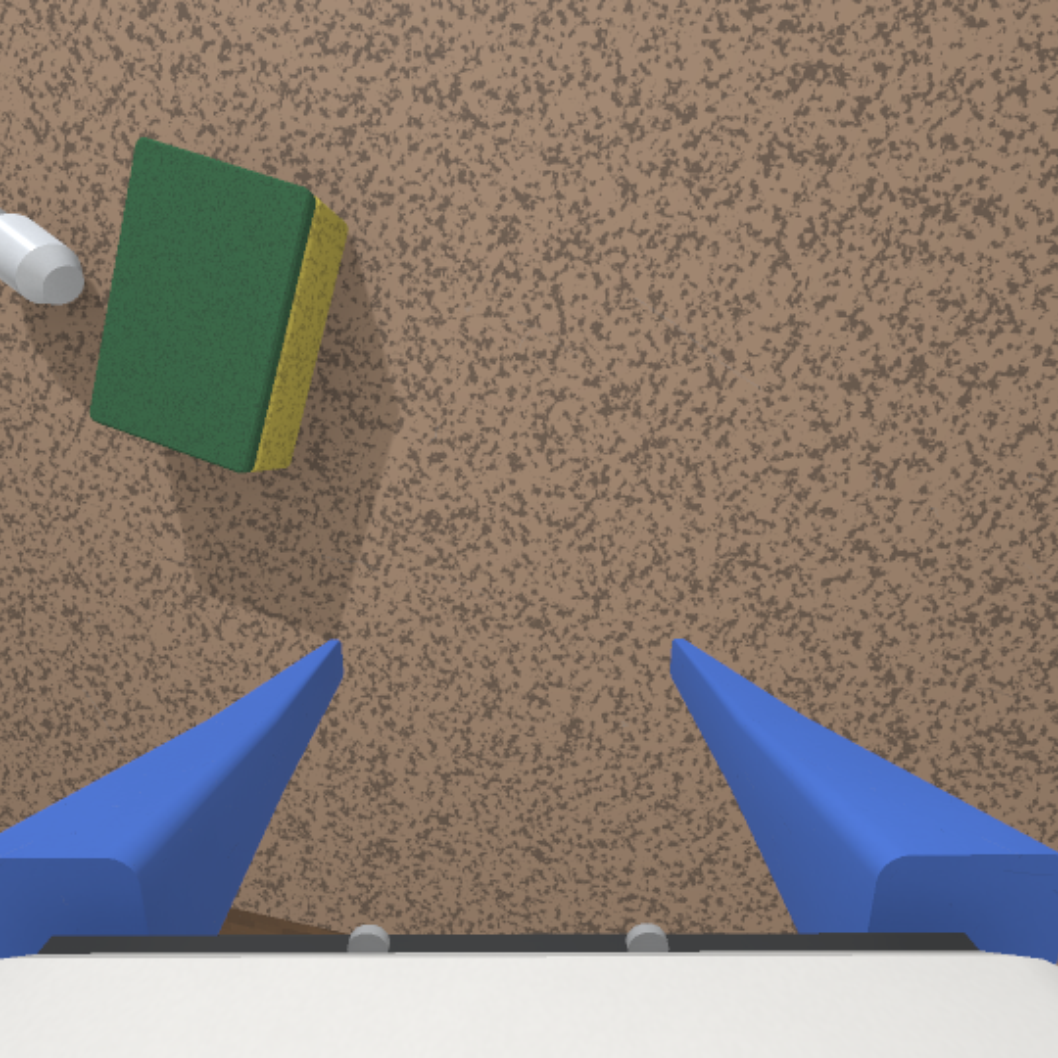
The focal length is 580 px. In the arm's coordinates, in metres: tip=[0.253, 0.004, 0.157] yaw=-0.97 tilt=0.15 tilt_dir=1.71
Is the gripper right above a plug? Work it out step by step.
Plug: at (24, 255)
Going straight down, the gripper lands at: (528, 591)
Offset right in the image ~ -0.187 m
Offset up in the image ~ 0.131 m
Image right, in the arm's axes = (cos(yaw), sin(yaw)) = (cos(-0.97), sin(-0.97)) = (0.565, -0.825)
Image up, in the arm's axes = (-sin(yaw), cos(yaw)) = (0.825, 0.565)
Move = offset right * image right + offset up * image up = -0.187 * (0.565, -0.825) + 0.131 * (0.825, 0.565) = (0.002, 0.228) m
New position = tip + move = (0.253, 0.004) + (0.002, 0.228) = (0.255, 0.232) m
Distance to move = sqrt(0.002**2 + 0.228**2) = 0.228 m
Lined up (within 0.02 m)? 0.228 >= 0.02, so no
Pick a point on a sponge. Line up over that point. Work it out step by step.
Sponge: at (216, 308)
Going straight down, the gripper lands at: (528, 591)
Offset right in the image ~ -0.106 m
Offset up in the image ~ 0.108 m
Image right, in the arm's axes = (cos(yaw), sin(yaw)) = (cos(-0.97), sin(-0.97)) = (0.565, -0.825)
Image up, in the arm's axes = (-sin(yaw), cos(yaw)) = (0.825, 0.565)
Move = offset right * image right + offset up * image up = -0.106 * (0.565, -0.825) + 0.108 * (0.825, 0.565) = (0.029, 0.148) m
New position = tip + move = (0.253, 0.004) + (0.029, 0.148) = (0.282, 0.152) m
Distance to move = sqrt(0.029**2 + 0.148**2) = 0.151 m
Already lined up (within 0.02 m)? 0.151 >= 0.02, so no
